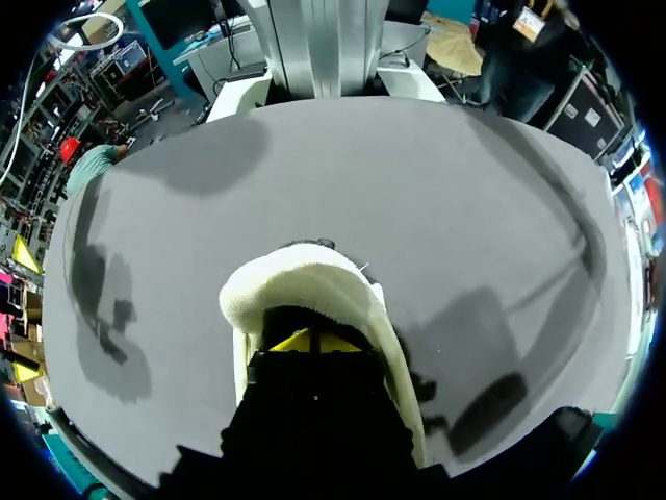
- estimated depth of point (464, 301) (millimeters): 160
- distance camera to point (224, 419) (millimeters): 139
- camera-nearest of point (183, 324) and point (182, 186): point (183, 324)
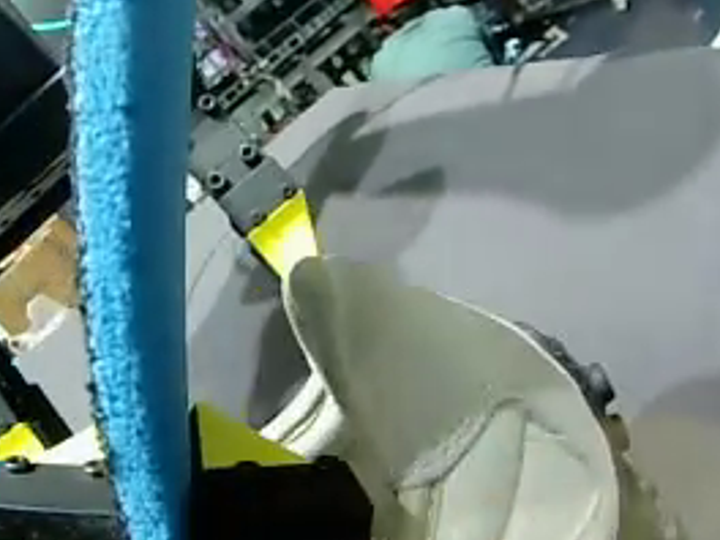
- estimated depth of point (631, 58) (millimeters): 332
- distance camera to point (298, 219) (millimeters): 157
- camera-nearest of point (563, 66) and point (255, 96): point (563, 66)
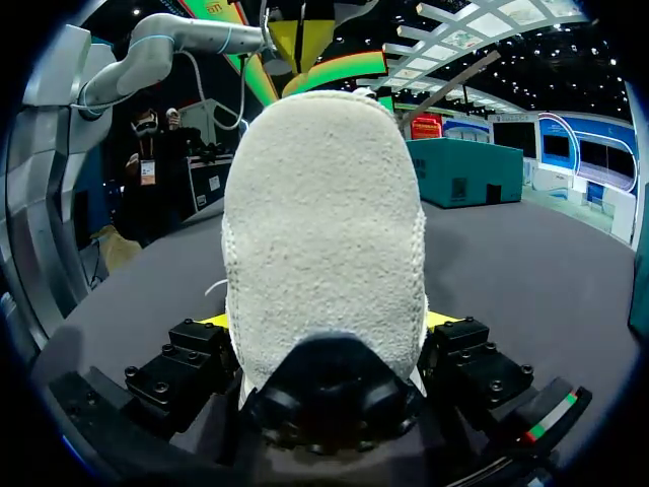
- estimated depth of point (259, 381) (millimeters): 57
- distance camera to point (418, 161) (millimeters): 457
- camera-nearest of point (204, 189) and point (375, 211): point (375, 211)
